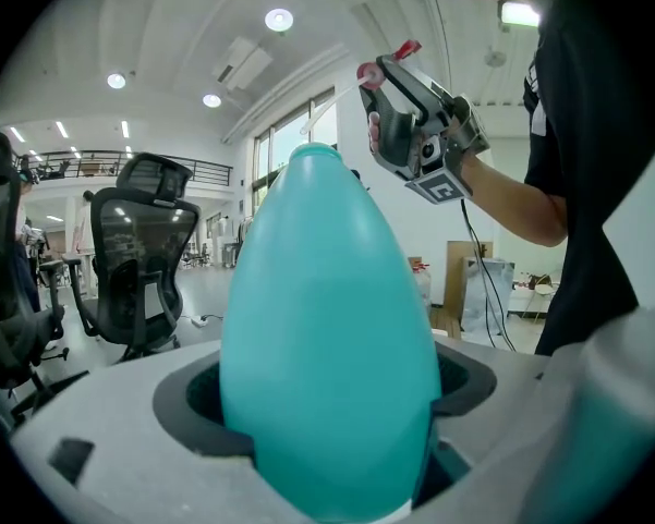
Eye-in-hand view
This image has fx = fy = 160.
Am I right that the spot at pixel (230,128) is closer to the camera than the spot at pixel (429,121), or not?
no

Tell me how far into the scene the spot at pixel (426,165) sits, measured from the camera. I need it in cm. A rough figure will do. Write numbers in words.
sixteen centimetres

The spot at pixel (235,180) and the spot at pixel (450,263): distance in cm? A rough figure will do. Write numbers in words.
six hundred three centimetres

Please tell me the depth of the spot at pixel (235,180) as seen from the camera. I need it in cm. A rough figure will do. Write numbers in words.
four hundred sixty-five centimetres

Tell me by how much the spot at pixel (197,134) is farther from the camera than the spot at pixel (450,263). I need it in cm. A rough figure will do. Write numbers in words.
one hundred sixty-six centimetres

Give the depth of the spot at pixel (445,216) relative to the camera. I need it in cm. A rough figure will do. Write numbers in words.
one hundred eighty-nine centimetres

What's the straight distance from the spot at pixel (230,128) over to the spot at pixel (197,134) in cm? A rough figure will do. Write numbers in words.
one hundred eleven centimetres

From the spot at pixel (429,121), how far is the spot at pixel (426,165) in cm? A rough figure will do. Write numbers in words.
six centimetres

